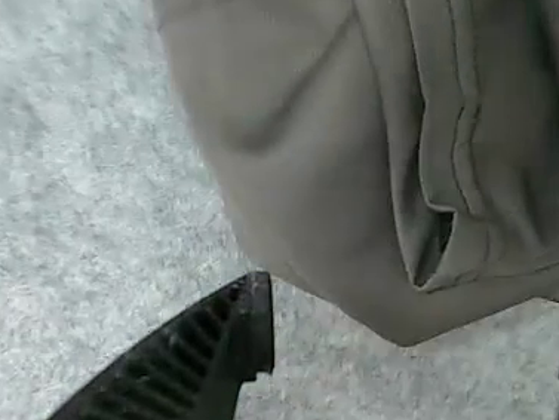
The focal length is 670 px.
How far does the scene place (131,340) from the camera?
233 millimetres

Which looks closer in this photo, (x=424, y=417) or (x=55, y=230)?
(x=55, y=230)

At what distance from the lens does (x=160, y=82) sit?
209mm

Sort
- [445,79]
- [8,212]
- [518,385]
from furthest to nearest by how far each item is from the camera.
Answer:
[518,385] → [8,212] → [445,79]

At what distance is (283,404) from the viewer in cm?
24.4

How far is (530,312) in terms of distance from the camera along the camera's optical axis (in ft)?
0.831

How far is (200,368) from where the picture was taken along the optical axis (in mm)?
105

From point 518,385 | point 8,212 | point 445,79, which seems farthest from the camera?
point 518,385

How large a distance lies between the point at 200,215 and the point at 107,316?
0.047 meters

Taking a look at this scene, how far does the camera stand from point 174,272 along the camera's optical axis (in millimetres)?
227

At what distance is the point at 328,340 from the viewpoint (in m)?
0.238

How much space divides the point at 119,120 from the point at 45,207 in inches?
1.47

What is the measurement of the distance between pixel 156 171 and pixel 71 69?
4.0 centimetres

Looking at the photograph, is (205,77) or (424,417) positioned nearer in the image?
(205,77)

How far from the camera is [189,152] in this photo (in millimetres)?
216

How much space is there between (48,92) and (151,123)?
32mm

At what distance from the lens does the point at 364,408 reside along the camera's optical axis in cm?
25.9

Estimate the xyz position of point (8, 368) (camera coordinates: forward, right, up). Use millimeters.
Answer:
(234, -92, -53)

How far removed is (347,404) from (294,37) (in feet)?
0.435

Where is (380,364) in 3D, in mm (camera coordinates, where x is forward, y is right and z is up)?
(258, 38, -58)

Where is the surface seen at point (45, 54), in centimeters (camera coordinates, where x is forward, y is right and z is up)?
(20.5, -7.1, 4.7)

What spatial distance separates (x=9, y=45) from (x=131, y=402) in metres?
0.145

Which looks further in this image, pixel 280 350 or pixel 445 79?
pixel 280 350
